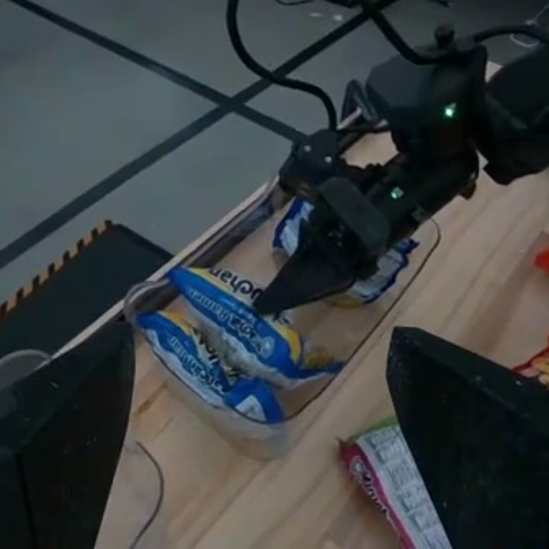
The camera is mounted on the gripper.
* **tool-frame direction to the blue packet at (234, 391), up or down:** down
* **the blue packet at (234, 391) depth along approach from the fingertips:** 23.8 centimeters
